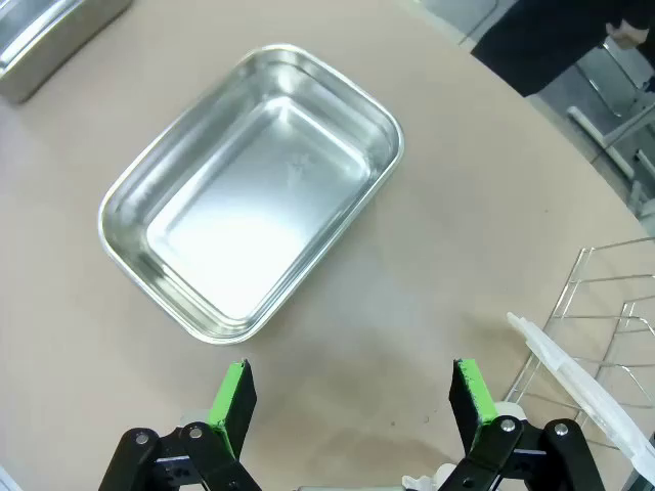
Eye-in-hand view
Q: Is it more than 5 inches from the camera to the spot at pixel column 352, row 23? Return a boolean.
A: True
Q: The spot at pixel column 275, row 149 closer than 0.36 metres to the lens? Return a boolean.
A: True
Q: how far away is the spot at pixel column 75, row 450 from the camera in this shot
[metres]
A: Around 0.219 metres.
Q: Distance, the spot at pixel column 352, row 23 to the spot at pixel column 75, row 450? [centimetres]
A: They're about 45.0 centimetres apart.
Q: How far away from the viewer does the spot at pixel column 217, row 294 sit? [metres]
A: Its depth is about 0.254 metres.
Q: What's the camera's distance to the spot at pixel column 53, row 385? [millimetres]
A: It's roughly 226 millimetres from the lens.
